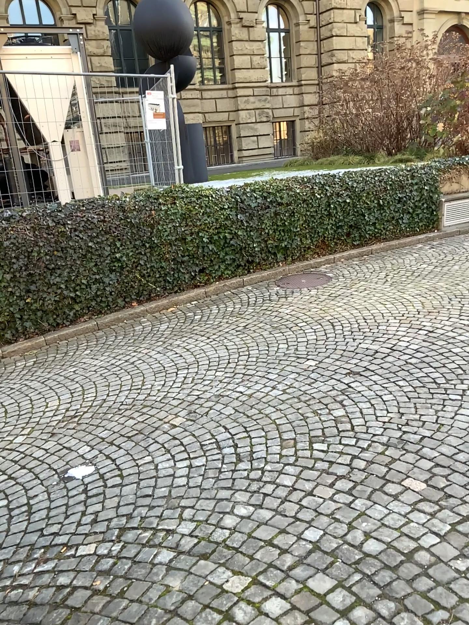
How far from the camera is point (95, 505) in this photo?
9.35ft

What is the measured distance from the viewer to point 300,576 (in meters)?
2.09

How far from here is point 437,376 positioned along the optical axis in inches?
153

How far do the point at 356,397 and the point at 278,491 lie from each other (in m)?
1.22

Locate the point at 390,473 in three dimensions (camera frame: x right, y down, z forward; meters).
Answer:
(0.83, 0.88, 2.72)

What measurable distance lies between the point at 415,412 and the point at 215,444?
1.32m

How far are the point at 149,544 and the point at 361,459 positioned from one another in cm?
123

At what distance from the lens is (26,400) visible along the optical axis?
4.54 m

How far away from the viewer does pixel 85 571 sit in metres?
2.32

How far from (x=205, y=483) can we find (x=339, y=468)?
75 centimetres

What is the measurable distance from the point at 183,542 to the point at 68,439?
5.35 ft

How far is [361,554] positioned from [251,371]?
236cm

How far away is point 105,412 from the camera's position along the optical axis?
4.08m

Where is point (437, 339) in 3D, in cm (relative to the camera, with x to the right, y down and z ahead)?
(179, 30, 456)

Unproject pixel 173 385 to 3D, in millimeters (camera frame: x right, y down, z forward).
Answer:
(-508, 679, 4391)

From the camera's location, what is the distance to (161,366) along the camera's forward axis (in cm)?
486

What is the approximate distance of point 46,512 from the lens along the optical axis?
2867mm

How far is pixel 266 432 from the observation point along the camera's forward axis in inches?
133
